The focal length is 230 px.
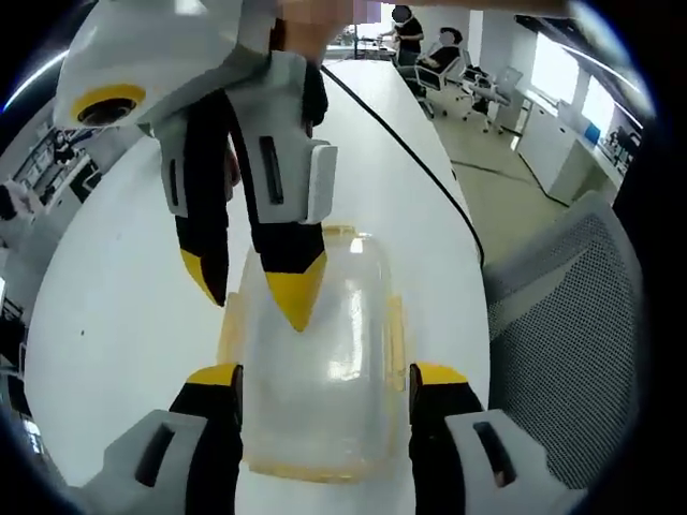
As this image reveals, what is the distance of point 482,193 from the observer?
1441mm

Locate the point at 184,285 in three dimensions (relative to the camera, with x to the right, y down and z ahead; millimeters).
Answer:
(-187, 31, 234)

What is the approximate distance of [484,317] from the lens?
0.200 metres

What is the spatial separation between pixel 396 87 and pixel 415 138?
1.420ft

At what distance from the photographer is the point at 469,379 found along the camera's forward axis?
168mm

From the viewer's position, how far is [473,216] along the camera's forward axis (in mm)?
1327

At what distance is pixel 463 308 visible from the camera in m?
0.207

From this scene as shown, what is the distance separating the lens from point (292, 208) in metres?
0.083

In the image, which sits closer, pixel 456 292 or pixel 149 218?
pixel 456 292

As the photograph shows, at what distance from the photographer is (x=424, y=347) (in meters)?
0.190

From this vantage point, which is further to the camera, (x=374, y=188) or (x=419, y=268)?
(x=374, y=188)

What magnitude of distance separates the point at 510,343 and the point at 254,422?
0.285 metres

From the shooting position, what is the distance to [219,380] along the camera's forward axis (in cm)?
8.0

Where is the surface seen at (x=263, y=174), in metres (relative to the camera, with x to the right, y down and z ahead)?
(-0.027, -0.032, 0.078)

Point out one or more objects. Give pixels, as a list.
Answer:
- white table [118,323]
- grey mesh chair [569,323]
- black cable [406,147]
- clear plastic container [333,364]

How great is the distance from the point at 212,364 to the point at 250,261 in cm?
12.3

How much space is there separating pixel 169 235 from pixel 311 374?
0.960ft

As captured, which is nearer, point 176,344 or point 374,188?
point 176,344
